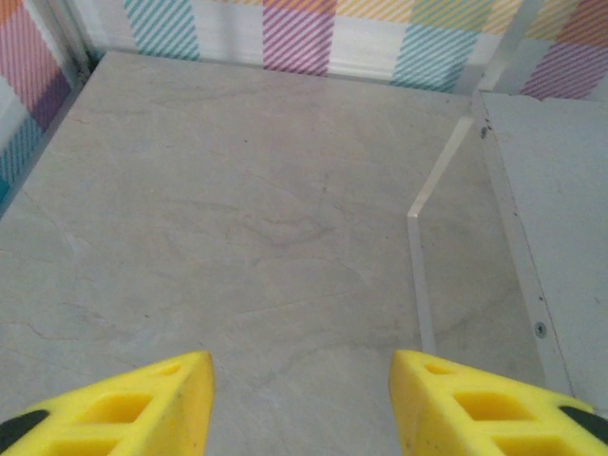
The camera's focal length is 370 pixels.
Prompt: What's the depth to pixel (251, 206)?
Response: 388mm

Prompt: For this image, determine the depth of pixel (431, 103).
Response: 485mm

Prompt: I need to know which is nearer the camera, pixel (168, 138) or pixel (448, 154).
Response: pixel (448, 154)

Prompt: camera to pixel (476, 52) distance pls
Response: 463mm

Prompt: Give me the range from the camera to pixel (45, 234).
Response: 358mm

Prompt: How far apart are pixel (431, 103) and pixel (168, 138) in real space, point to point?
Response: 334mm

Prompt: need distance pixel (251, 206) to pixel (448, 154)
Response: 195mm

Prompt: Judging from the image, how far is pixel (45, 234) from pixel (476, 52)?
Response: 531mm

